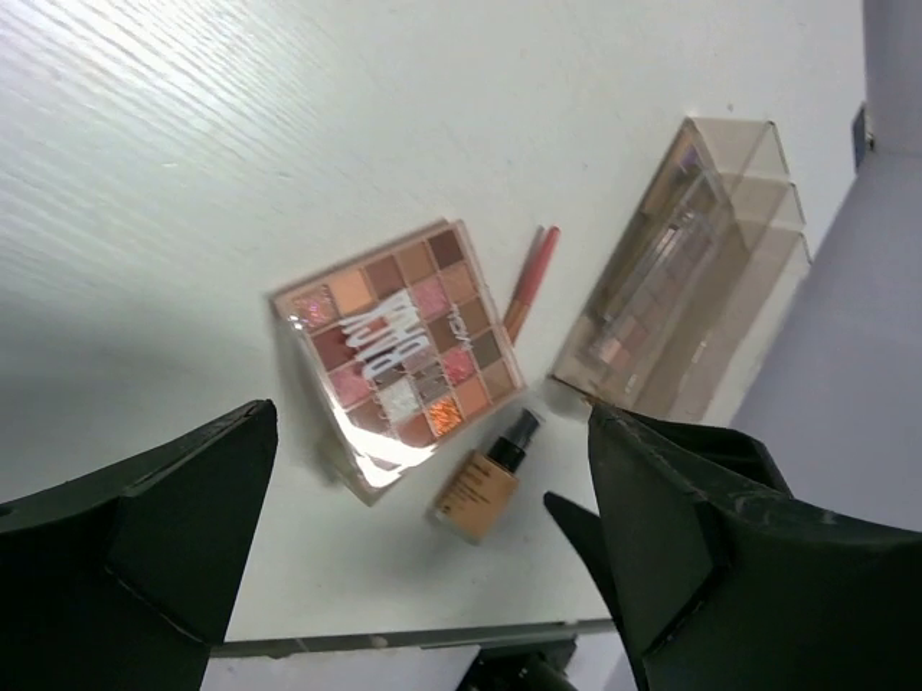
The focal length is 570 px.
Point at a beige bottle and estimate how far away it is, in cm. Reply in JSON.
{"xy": [476, 495], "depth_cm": 36.5}
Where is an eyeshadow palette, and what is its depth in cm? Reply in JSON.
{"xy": [408, 349], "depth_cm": 28.0}
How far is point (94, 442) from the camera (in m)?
0.22
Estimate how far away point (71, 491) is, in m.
0.09
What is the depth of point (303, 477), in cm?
29.9
